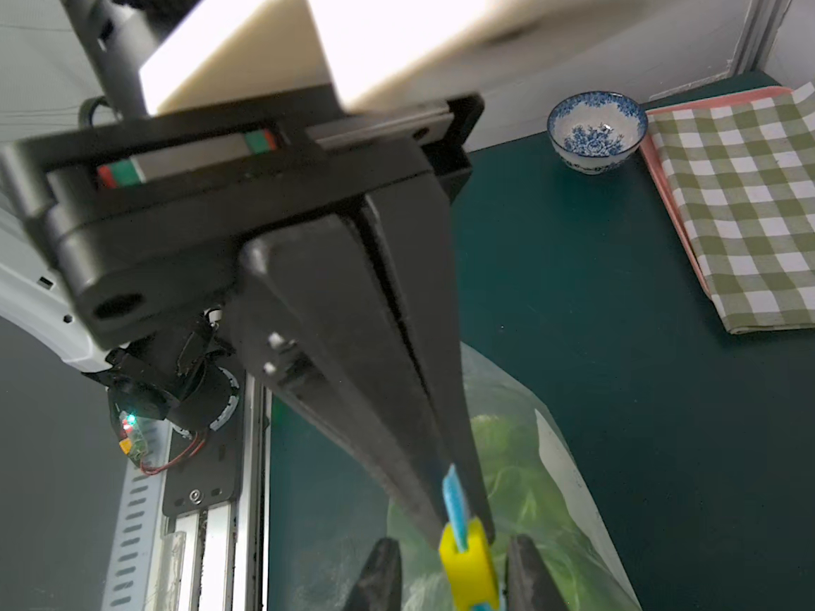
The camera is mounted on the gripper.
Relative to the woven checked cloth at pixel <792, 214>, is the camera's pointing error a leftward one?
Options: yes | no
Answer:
yes
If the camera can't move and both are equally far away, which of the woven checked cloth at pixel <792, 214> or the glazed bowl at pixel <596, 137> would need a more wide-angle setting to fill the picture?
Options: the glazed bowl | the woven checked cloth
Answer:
the woven checked cloth
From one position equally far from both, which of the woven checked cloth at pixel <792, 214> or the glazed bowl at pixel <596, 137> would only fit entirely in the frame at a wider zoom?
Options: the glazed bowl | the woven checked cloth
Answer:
the woven checked cloth
